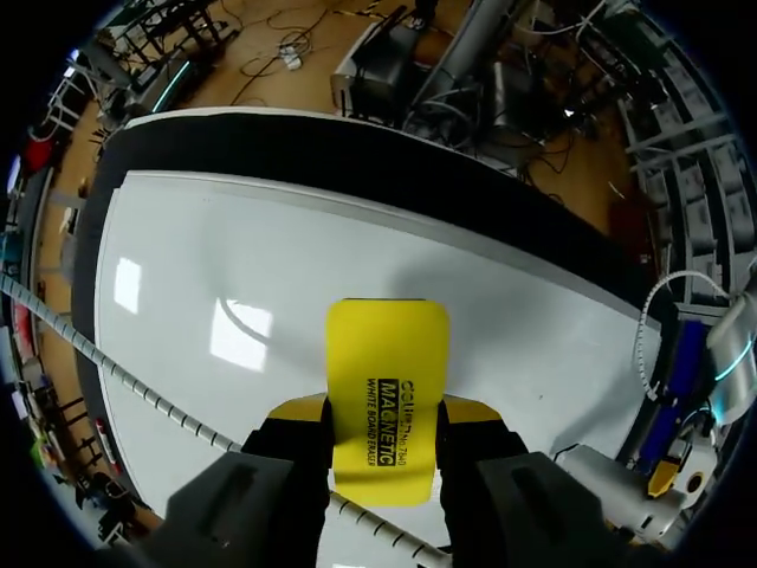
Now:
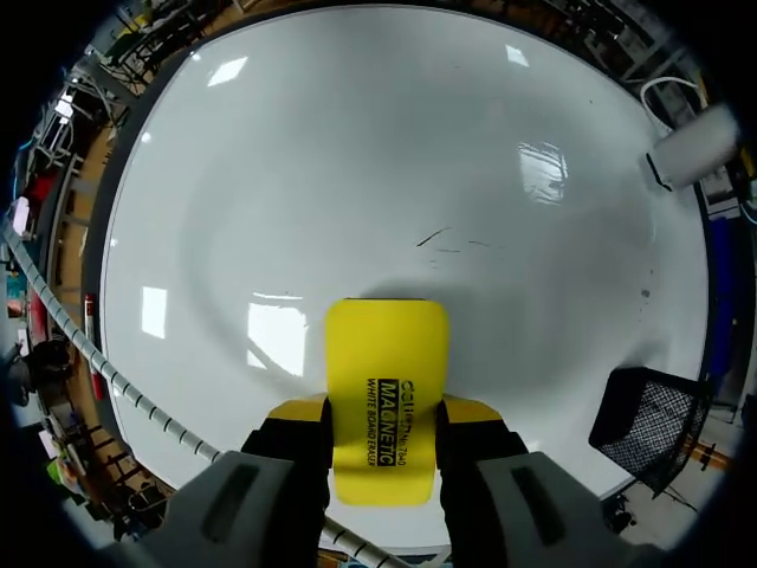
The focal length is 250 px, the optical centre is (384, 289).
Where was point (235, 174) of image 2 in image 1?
[208, 456]
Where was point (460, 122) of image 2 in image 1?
hidden
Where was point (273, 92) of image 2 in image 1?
[209, 399]
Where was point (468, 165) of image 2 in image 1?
hidden
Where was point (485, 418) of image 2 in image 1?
on the gripper
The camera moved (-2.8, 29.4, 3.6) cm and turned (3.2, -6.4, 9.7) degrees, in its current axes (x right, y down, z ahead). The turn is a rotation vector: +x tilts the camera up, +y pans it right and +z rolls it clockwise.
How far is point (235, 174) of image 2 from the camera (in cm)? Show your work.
In image 1: (208, 456)
Lens distortion: too large to triangulate
Estimated depth: about 13.9 cm
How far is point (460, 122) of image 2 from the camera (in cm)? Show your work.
In image 1: hidden, so can't triangulate
Estimated depth: about 13.9 cm
